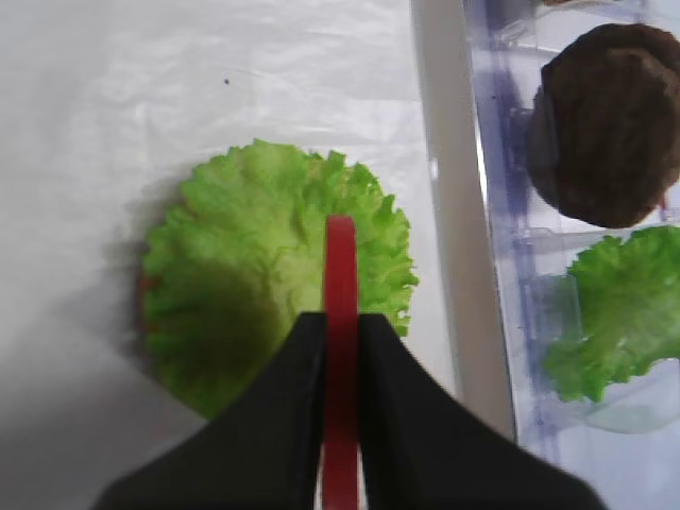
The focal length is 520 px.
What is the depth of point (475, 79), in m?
0.303
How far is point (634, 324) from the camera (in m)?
0.284
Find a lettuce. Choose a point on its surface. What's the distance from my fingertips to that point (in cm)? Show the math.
Where the fingertips would meet: at (345, 350), depth ≈ 12.1 cm
Lettuce: at (235, 257), depth ≈ 19.7 cm
Forward = object depth − fingertip depth = 19.7 − 12.1 = 7.6 cm
Right of the fingertips ≈ -4.1 cm
Down from the fingertips ≈ -1.8 cm
Straight-line distance = √(forward² + right² + down²) = √(7.6² + (-4.1)² + (-1.8)²) = 8.8 cm
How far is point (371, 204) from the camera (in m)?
0.226
